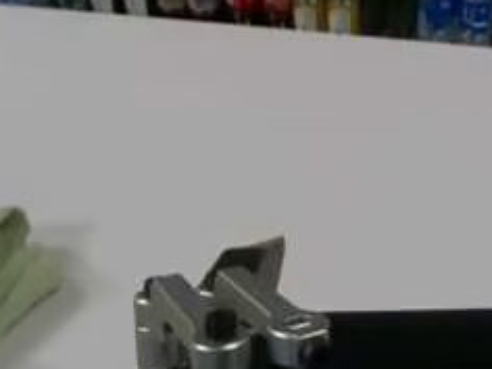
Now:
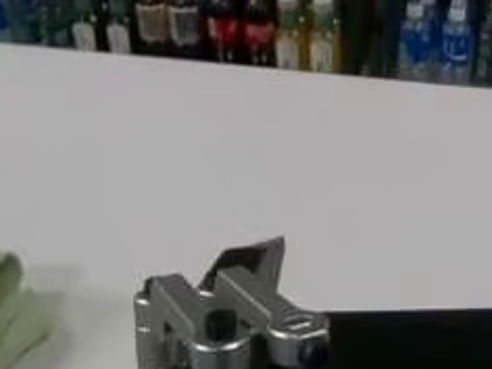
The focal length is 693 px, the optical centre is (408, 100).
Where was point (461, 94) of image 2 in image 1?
[486, 56]
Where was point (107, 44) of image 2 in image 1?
[124, 12]
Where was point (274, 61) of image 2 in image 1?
[292, 26]
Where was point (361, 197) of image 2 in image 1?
[380, 159]
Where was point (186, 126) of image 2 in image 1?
[202, 88]
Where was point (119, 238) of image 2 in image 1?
[135, 199]
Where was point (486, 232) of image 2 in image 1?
out of view
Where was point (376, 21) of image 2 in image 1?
out of view
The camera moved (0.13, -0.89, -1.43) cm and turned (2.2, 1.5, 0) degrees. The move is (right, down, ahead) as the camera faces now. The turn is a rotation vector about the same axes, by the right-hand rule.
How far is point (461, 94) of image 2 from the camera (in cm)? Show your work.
In image 1: (486, 56)
Lens distortion: small
Corrected for the turn = (486, 56) rotated by (-2.2, -1.5, 0) degrees = (468, 83)
Shift in y = 83 − 94 = -11 px
Pixels from centre = 83 − 100 = -17 px
Depth = (focal length × move down − pixels from centre × move ahead) / shift = (693 × (-0.89) − (-17) × (-1.43)) / (-11) = (-616.77 − 24.31) / (-11) = -641.08 / (-11) = 58.3 cm
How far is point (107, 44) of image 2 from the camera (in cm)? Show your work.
In image 1: (124, 12)
Lens distortion: small
Corrected for the turn = (124, 12) rotated by (-2.2, -1.5, 0) degrees = (104, 38)
Shift in y = 38 − 44 = -6 px, too small to triangulate
Depth by eye ≈ 145.5 cm
